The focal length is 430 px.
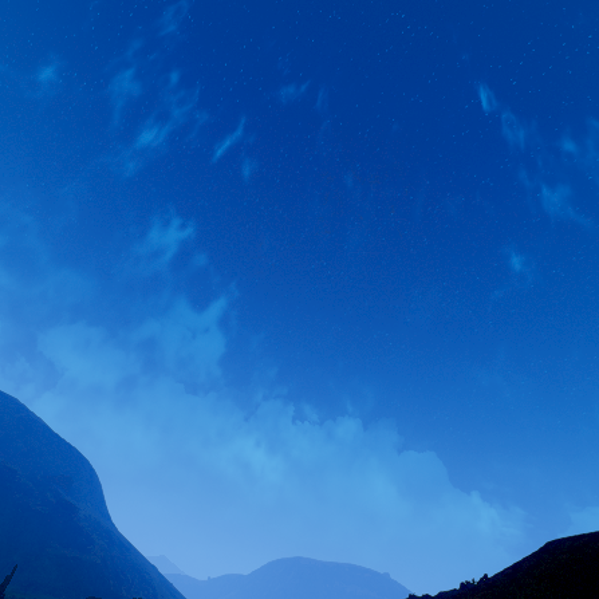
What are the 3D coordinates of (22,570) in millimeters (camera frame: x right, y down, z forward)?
(-44488, 43215, 67067)

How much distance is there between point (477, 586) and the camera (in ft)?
12.7

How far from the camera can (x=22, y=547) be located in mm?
71141

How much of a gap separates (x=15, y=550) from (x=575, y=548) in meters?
91.8

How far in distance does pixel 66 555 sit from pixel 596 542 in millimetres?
92260

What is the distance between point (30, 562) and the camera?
6882 centimetres

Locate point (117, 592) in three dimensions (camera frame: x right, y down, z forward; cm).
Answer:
(-3213, 5134, 7419)

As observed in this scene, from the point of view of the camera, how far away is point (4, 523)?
241 feet

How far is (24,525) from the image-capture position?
75.5 m

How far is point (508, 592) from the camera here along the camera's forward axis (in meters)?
3.41

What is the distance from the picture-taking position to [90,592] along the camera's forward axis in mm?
69869

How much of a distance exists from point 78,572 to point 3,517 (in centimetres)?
1723

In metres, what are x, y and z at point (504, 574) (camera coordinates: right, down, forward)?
(1.79, 2.41, 3.86)

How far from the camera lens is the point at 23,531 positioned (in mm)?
74312

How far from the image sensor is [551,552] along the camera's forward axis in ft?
12.4
